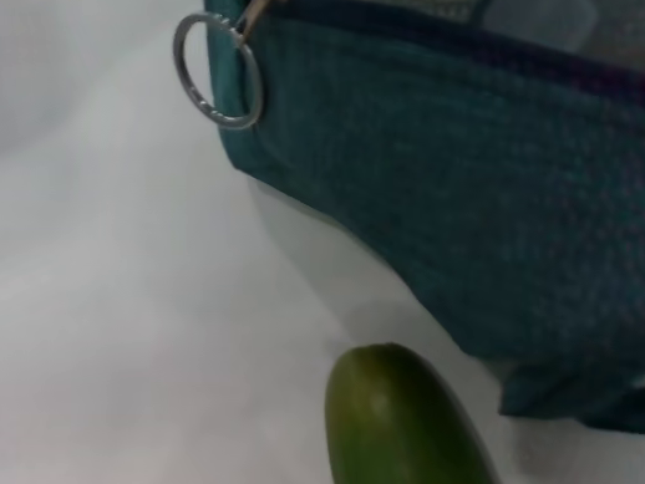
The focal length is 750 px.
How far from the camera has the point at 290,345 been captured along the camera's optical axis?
0.254 metres

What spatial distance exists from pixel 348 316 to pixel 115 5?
16.3cm

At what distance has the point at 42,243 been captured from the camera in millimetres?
266

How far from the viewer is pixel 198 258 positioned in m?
0.265

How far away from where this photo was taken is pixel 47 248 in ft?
0.870

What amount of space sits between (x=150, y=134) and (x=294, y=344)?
9.9 centimetres

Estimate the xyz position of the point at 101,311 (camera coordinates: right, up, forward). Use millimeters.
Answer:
(-75, -24, 256)

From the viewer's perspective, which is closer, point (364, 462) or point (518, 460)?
point (364, 462)

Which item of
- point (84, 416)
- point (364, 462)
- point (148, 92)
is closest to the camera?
point (364, 462)

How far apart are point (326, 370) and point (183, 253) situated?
66mm

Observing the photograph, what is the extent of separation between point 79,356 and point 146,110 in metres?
0.098

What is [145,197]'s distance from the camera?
0.275m

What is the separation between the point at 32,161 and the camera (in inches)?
10.98

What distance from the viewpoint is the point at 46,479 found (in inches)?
9.21

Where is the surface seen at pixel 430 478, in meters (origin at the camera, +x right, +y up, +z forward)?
(0.028, -0.062, 0.200)

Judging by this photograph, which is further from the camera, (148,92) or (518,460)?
(148,92)

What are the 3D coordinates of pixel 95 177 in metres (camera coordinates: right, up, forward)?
(-0.084, 0.024, 0.277)

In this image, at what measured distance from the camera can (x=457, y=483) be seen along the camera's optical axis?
201 millimetres

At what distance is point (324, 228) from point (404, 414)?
85 millimetres

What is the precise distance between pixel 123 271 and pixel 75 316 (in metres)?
0.022

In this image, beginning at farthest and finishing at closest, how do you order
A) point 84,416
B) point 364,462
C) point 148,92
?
point 148,92 > point 84,416 > point 364,462

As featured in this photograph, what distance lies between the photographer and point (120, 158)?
28.1 centimetres

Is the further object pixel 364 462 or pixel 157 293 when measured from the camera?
pixel 157 293
